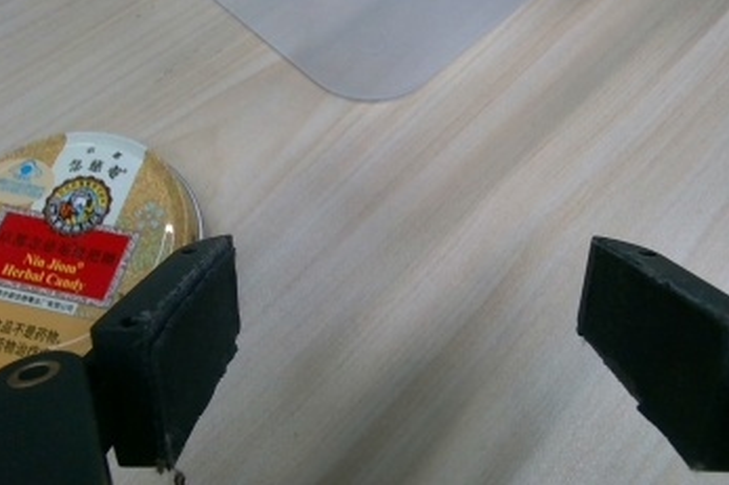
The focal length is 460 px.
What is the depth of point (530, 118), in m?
0.165
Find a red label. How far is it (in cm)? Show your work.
Position in the image: (36, 259)
Edge pixels: (45, 290), (56, 234)
Apparent size = √((56 − 45)² + (290 − 234)²) = 57 px
Real size ≈ 1.5 cm
Distance from the camera = focal length × real size / apparent size = 460 × 1.5 / 57 = 12.1 cm
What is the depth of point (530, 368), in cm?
13.2
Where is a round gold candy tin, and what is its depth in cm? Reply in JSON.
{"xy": [64, 221], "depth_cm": 12.2}
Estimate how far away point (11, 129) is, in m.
0.162
